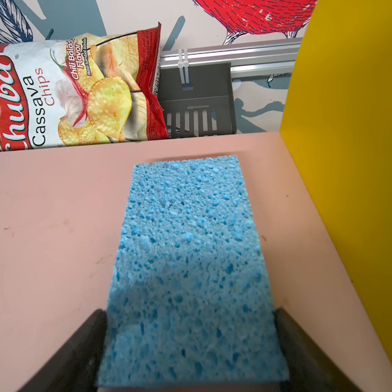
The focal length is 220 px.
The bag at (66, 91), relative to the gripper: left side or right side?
left
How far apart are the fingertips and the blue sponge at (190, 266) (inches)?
approximately 0.8 in
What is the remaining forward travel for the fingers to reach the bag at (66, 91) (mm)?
approximately 245 mm
